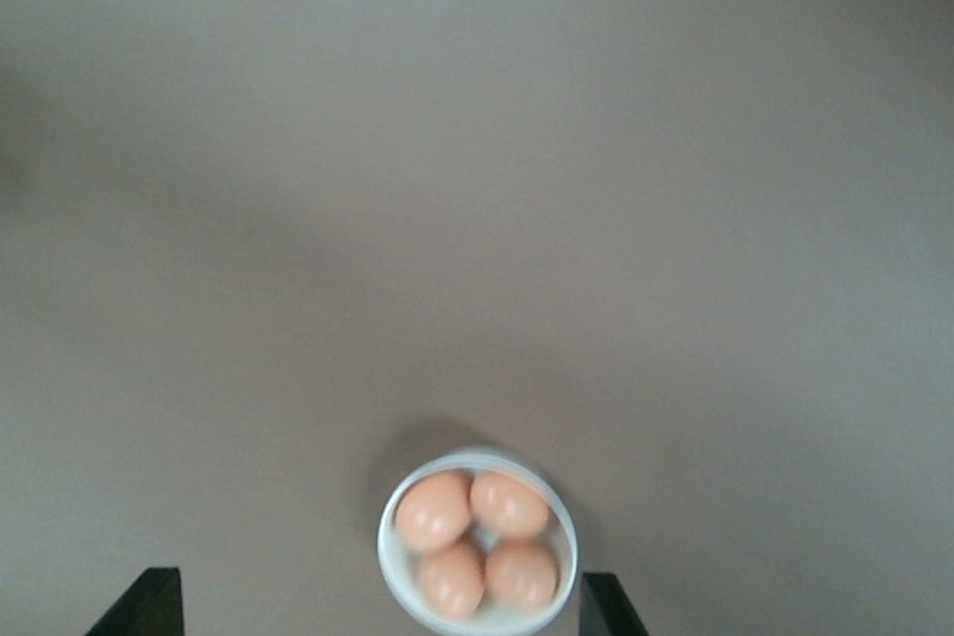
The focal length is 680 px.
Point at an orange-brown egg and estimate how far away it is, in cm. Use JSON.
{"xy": [433, 515], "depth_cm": 40.1}
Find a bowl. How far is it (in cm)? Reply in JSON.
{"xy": [499, 624], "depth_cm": 42.3}
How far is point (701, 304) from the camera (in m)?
0.396
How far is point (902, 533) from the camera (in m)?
0.403
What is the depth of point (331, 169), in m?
0.421
